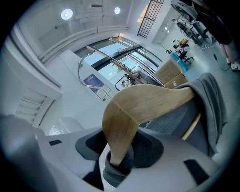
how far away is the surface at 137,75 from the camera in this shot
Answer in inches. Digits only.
50.0

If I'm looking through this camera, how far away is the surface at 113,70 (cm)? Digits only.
190.0

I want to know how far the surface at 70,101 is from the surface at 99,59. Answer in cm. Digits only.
192.0

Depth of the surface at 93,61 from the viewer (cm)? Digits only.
193.0

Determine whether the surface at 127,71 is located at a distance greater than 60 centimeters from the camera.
Yes.

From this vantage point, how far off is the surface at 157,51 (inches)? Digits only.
99.6

